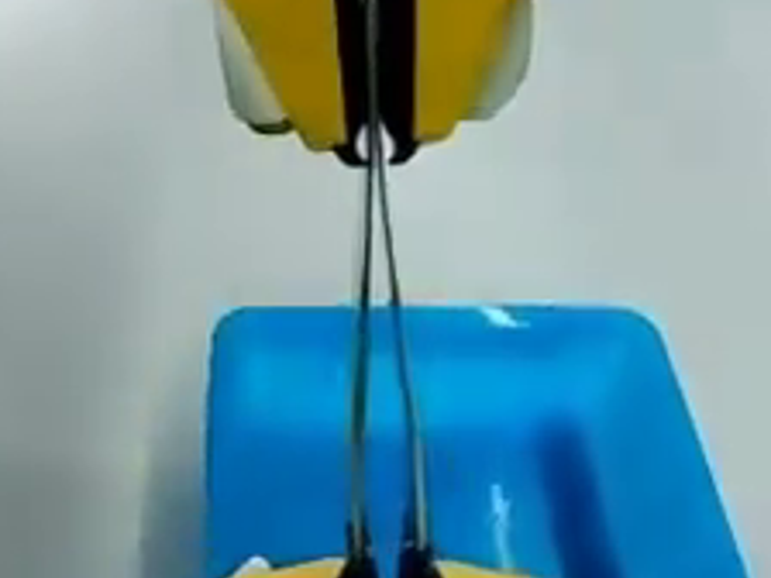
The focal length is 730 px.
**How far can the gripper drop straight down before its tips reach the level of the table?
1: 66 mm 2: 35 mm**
1

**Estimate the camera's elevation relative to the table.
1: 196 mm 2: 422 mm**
1

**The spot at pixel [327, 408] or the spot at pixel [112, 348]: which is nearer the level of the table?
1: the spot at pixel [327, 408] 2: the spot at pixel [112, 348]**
2

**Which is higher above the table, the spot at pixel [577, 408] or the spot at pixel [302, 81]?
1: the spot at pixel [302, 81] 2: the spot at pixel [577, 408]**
1

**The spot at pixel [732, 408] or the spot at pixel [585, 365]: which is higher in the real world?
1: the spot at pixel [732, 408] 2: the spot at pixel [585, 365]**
2

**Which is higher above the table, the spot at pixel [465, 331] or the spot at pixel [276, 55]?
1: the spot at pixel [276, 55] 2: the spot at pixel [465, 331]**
1

